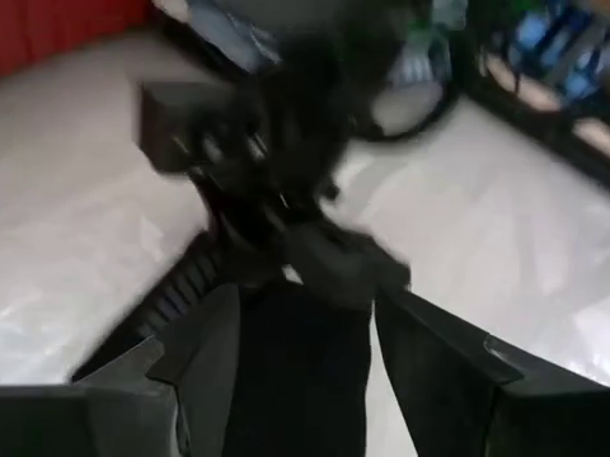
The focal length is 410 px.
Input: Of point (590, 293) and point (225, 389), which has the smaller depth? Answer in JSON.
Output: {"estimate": "point (225, 389)"}
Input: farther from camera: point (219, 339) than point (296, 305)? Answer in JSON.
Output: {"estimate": false}
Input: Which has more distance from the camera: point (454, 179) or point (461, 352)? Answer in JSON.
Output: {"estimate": "point (454, 179)"}
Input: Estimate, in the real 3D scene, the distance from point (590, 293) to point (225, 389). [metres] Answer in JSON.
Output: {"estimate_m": 0.468}
